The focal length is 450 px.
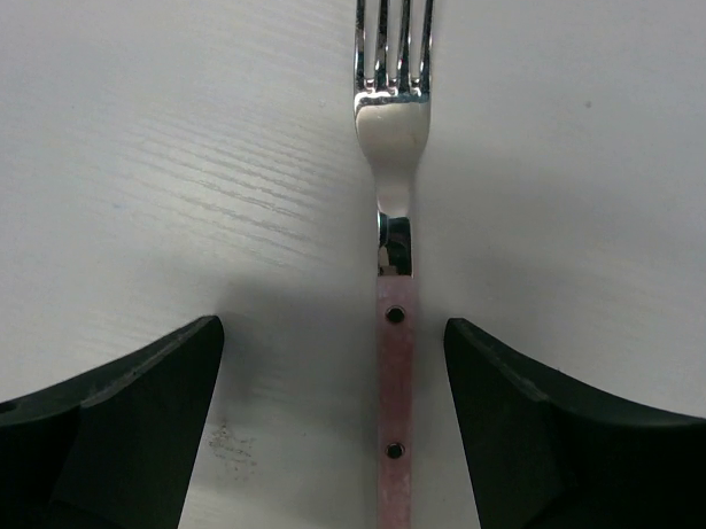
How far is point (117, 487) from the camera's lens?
8.2 cm

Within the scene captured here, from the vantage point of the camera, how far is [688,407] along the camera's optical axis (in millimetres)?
153

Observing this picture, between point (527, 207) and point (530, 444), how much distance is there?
0.09 meters

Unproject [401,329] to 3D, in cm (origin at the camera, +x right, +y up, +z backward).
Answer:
(1.5, -2.1, -14.4)

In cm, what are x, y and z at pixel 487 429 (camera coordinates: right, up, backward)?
(3.1, -3.9, -10.3)

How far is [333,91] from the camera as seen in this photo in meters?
0.14

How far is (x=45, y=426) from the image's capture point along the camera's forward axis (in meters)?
0.06

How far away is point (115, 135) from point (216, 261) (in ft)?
0.16

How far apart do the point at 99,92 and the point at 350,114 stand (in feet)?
0.26

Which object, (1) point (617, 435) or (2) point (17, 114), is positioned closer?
(1) point (617, 435)

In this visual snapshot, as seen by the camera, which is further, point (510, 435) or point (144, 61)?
point (144, 61)

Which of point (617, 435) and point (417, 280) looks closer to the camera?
point (617, 435)

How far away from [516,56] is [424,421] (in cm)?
12.2

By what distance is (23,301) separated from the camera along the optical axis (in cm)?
14.5

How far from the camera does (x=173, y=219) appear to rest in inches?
5.64

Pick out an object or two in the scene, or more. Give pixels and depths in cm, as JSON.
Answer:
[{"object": "steel fork", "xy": [395, 279], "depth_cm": 14.3}]

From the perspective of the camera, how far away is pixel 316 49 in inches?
5.45

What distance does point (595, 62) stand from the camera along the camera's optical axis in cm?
14.0
